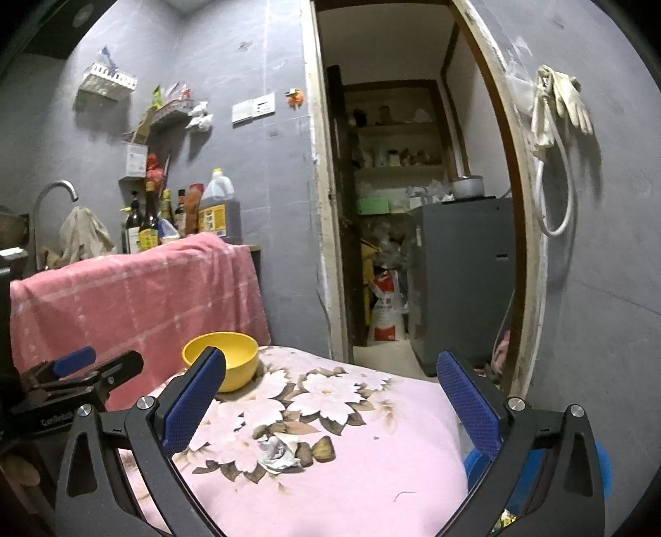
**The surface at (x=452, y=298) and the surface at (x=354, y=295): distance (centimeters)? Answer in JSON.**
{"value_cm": 66.7}

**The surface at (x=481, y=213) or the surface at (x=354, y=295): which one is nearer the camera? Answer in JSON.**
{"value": "surface at (x=481, y=213)"}

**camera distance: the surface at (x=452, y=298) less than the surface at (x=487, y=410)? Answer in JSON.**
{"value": false}

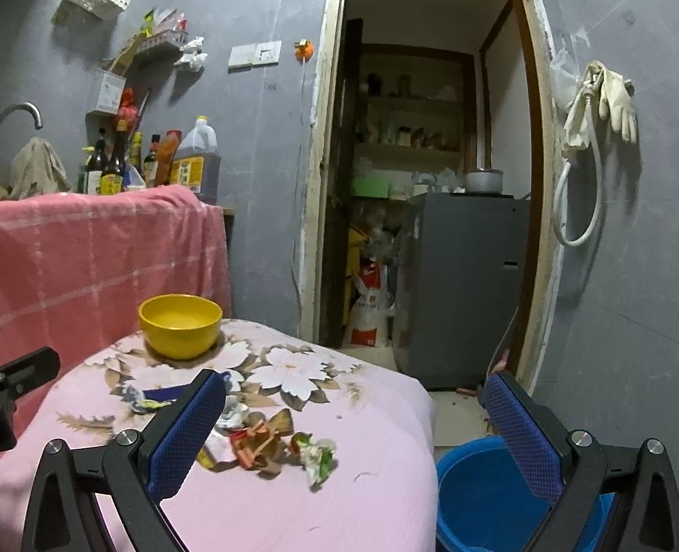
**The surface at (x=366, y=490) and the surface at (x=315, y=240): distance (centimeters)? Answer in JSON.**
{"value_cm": 67.0}

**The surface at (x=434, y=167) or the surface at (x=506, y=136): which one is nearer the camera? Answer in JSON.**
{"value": "surface at (x=506, y=136)"}

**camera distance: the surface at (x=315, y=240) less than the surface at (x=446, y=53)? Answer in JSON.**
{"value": true}

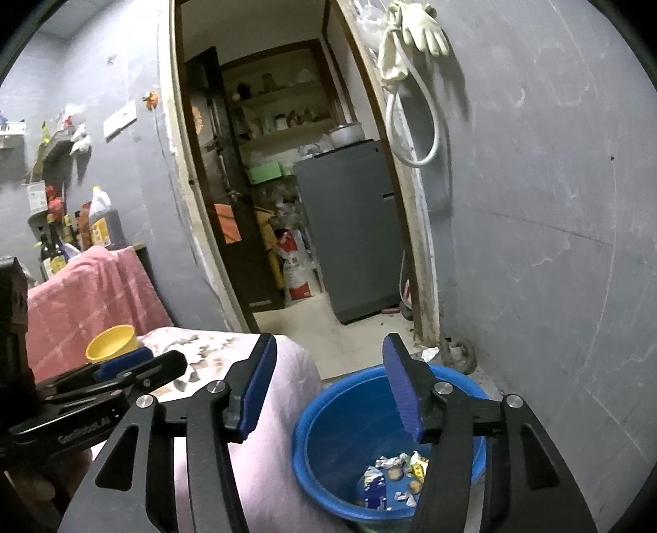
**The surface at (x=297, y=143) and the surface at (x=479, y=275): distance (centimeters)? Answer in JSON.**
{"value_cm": 171.5}

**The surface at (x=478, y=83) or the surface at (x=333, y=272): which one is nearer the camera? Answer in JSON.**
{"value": "surface at (x=478, y=83)"}

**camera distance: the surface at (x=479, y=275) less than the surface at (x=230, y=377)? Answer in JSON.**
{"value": false}

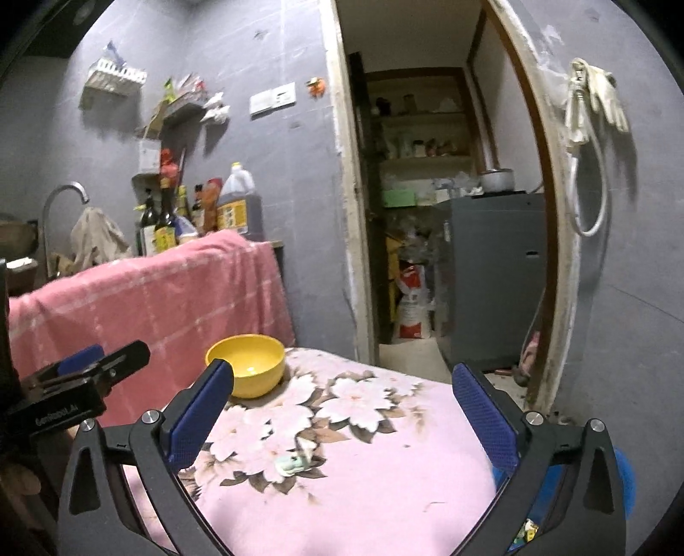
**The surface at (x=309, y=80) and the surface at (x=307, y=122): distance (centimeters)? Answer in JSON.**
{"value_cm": 16.7}

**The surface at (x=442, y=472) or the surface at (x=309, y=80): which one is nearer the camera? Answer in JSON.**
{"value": "surface at (x=442, y=472)"}

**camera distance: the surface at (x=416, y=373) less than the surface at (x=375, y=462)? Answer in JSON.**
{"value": false}

